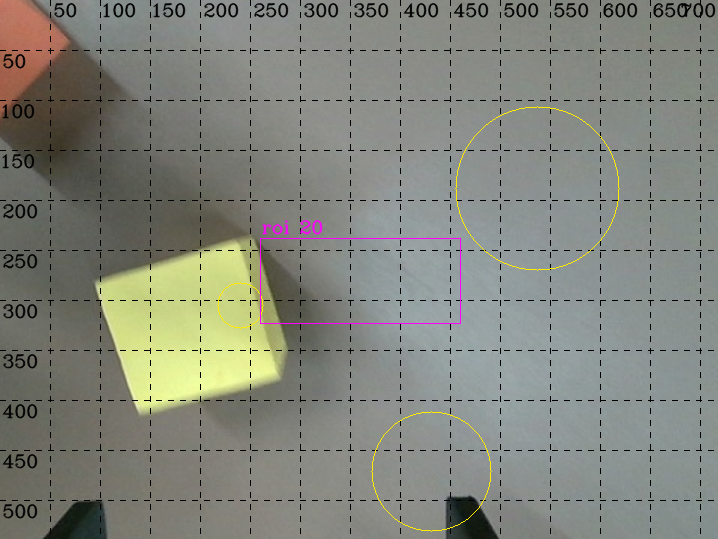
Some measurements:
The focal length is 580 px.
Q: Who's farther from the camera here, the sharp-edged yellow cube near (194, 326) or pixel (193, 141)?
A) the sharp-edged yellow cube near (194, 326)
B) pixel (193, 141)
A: B
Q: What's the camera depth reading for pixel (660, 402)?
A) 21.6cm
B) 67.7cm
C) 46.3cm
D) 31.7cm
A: D
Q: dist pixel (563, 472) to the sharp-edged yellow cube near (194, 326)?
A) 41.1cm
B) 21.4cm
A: B
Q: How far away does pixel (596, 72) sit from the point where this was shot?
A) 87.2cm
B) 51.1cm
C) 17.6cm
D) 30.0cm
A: D
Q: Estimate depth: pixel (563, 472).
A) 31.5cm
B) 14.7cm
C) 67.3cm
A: A
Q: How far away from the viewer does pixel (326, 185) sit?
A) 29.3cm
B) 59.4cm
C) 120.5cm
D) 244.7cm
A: A
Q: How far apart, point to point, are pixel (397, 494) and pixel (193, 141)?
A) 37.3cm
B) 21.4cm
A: B
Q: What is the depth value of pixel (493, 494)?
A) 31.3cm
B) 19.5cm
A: A
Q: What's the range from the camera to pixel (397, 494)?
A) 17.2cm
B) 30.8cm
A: B
